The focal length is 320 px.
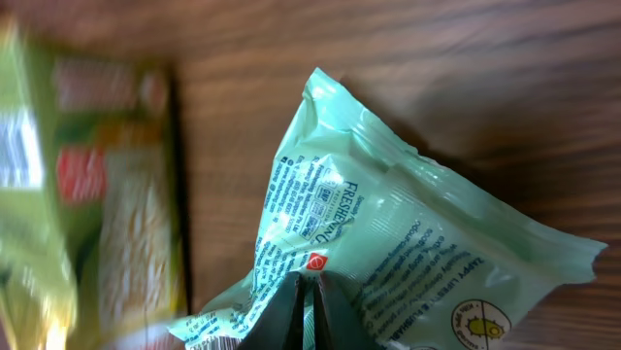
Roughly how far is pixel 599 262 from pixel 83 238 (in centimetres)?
15.1

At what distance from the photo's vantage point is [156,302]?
0.428ft

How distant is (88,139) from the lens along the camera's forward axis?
9.7cm

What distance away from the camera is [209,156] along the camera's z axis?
13.2 centimetres

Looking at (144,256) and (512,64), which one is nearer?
(512,64)

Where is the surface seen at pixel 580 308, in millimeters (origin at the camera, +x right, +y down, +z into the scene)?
(77, 38, 88)

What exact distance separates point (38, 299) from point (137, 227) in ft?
0.124

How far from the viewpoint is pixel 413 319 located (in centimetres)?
7.5

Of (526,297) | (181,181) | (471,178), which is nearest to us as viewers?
(526,297)

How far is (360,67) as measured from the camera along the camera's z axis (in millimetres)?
102

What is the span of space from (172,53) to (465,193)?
123mm

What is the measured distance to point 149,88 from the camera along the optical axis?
11.8 centimetres

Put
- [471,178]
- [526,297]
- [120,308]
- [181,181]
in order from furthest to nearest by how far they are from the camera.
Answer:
[181,181] → [120,308] → [471,178] → [526,297]

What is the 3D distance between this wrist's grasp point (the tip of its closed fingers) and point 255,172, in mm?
50

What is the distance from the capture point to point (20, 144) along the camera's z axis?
3.45 inches

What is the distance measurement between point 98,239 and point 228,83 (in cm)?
7.2

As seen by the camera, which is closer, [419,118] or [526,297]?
[526,297]

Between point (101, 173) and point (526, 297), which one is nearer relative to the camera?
point (526, 297)

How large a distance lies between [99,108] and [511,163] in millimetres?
127

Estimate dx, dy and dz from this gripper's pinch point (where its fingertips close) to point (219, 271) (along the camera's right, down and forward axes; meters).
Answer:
(-0.039, 0.009, 0.044)

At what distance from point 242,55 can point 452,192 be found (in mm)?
88

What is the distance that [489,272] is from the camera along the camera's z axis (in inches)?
2.81

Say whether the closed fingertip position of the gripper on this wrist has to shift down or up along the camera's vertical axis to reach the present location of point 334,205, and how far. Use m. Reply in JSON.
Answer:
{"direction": "up", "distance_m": 0.026}

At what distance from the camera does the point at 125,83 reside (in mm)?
108

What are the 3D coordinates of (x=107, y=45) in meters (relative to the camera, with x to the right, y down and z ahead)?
(-0.093, -0.060, 0.145)

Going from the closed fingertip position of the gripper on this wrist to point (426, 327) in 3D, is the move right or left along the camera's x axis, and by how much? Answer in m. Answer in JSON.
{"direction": "right", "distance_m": 0.028}

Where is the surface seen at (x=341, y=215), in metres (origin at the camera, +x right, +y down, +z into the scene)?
(0.009, 0.011, 0.082)
